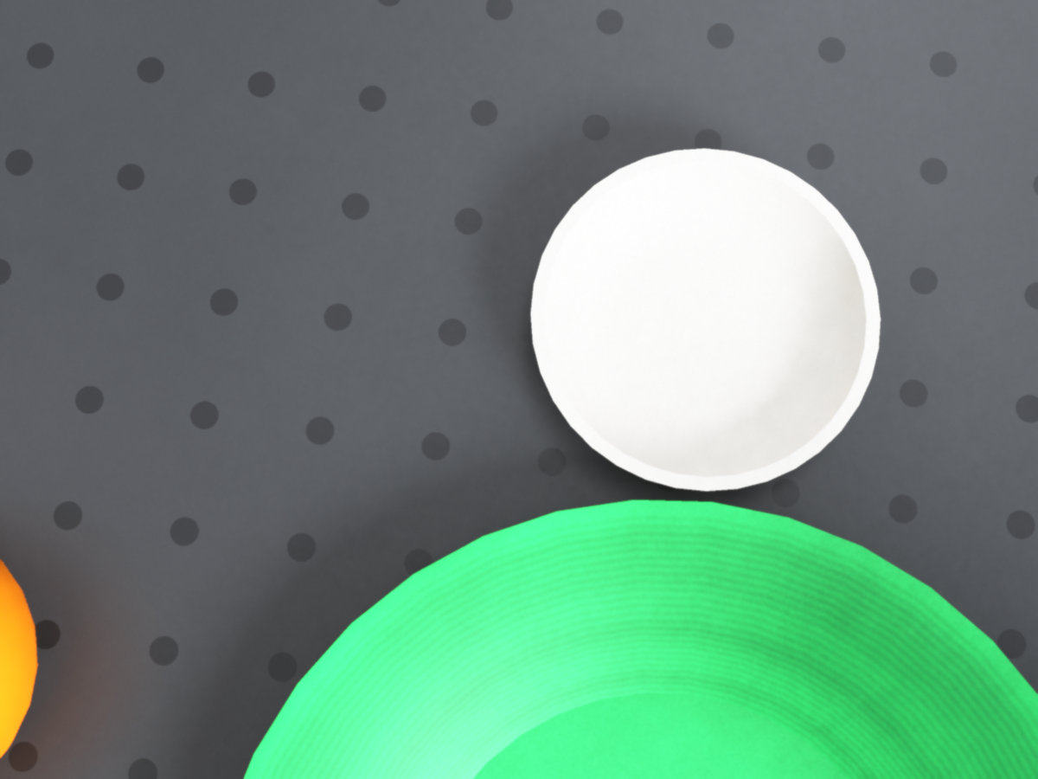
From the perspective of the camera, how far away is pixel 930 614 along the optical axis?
0.307 m

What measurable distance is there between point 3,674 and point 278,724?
57 mm

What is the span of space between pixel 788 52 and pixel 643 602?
5.51 inches

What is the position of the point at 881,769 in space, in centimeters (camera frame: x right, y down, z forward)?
(8.0, 8.4, 31.2)

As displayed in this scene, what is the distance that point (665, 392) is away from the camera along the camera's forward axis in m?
0.329

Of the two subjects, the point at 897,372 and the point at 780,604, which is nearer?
the point at 780,604

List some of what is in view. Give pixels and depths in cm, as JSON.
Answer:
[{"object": "bowl", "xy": [705, 319], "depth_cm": 33.2}]

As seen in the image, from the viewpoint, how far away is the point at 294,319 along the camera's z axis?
1.101 feet

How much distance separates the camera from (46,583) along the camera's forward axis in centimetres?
32.6

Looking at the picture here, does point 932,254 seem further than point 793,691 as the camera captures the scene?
Yes

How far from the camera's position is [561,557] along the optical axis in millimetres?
311

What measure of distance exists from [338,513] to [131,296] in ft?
0.238

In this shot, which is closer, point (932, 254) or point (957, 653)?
point (957, 653)

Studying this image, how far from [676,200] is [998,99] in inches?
3.36

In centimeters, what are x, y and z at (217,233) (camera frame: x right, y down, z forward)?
(-7.3, -3.8, 33.9)

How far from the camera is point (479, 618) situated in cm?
31.1

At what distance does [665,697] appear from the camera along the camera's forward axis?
318mm

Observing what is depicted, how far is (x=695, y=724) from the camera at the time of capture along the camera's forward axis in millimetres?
317
